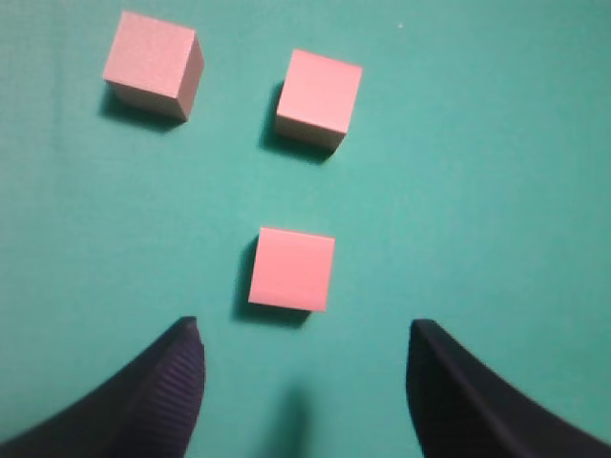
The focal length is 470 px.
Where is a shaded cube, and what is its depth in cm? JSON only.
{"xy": [321, 85], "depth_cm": 19.8}
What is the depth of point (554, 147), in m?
0.243
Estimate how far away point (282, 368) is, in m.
0.210
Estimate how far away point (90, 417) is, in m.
0.074
